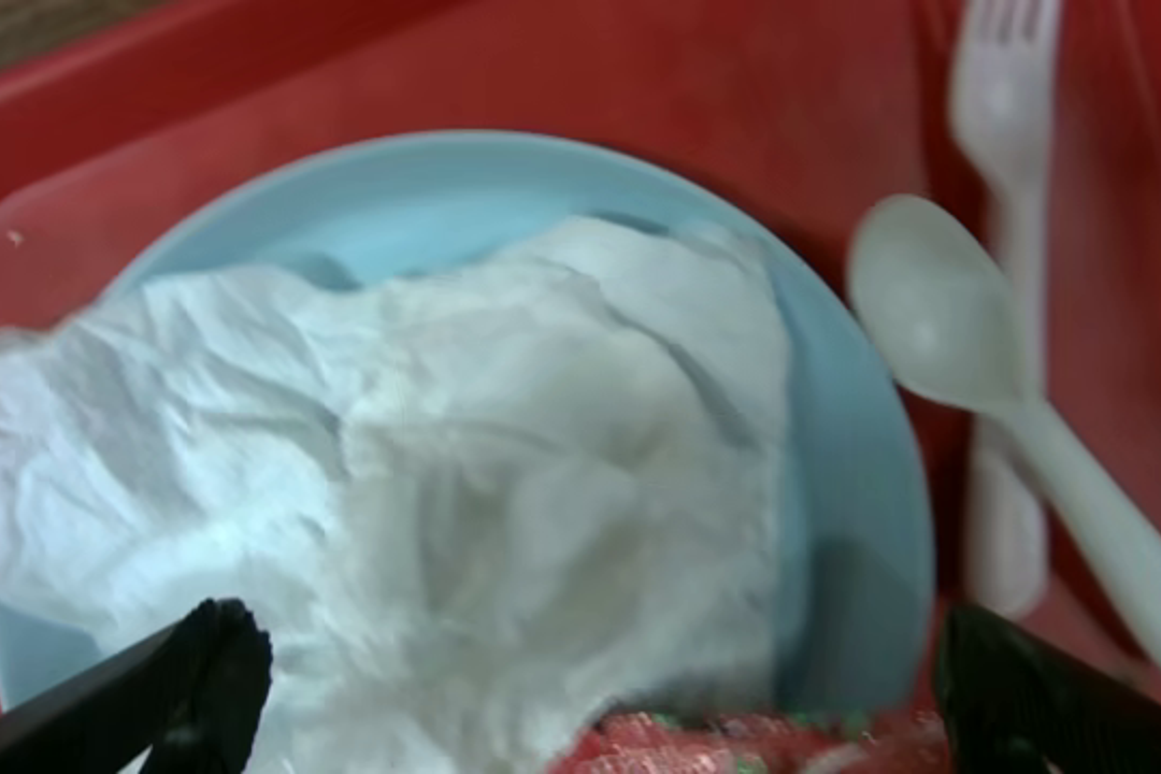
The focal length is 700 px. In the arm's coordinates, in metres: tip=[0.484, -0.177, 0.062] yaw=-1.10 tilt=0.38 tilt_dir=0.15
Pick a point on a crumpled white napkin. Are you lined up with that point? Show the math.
Crumpled white napkin: at (450, 474)
Spot straight below the gripper: (565, 521)
Gap right in the picture: about -0.024 m
Gap up in the picture: about 0.010 m
Picture right, in the arm's axes = (cos(yaw), sin(yaw)) = (cos(-1.10), sin(-1.10)) = (0.454, -0.891)
Picture up, in the arm's axes = (-sin(yaw), cos(yaw)) = (0.891, 0.454)
Move = gap right * picture right + gap up * picture up = -0.024 * (0.454, -0.891) + 0.010 * (0.891, 0.454) = (-0.002, 0.026) m
Goal = tip + move = (0.484, -0.177) + (-0.002, 0.026) = (0.482, -0.151) m
Distance to move = sqrt((-0.002)^2 + 0.026^2) = 0.026 m
Lined up (within 0.02 m)? 0.026 >= 0.02, so no
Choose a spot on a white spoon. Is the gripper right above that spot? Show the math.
White spoon: at (953, 312)
Spot straight below the gripper: (565, 521)
Gap right in the picture: about 0.083 m
Gap up in the picture: about 0.045 m
Picture right, in the arm's axes = (cos(yaw), sin(yaw)) = (cos(-1.10), sin(-1.10)) = (0.454, -0.891)
Picture up, in the arm's axes = (-sin(yaw), cos(yaw)) = (0.891, 0.454)
Move = gap right * picture right + gap up * picture up = 0.083 * (0.454, -0.891) + 0.045 * (0.891, 0.454) = (0.078, -0.054) m
Goal = tip + move = (0.484, -0.177) + (0.078, -0.054) = (0.562, -0.231) m
Distance to move = sqrt(0.078^2 + (-0.054)^2) = 0.095 m
Lined up (within 0.02 m)? 0.095 >= 0.02, so no
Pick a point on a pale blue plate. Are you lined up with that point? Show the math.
Pale blue plate: at (856, 495)
Spot straight below the gripper: (565, 521)
Gap right in the picture: about 0.065 m
Gap up in the picture: about 0.004 m
Picture right, in the arm's axes = (cos(yaw), sin(yaw)) = (cos(-1.10), sin(-1.10)) = (0.454, -0.891)
Picture up, in the arm's axes = (-sin(yaw), cos(yaw)) = (0.891, 0.454)
Move = gap right * picture right + gap up * picture up = 0.065 * (0.454, -0.891) + 0.004 * (0.891, 0.454) = (0.033, -0.056) m
Goal = tip + move = (0.484, -0.177) + (0.033, -0.056) = (0.517, -0.233) m
Distance to move = sqrt(0.033^2 + (-0.056)^2) = 0.065 m
Lined up (within 0.02 m)? 0.065 >= 0.02, so no
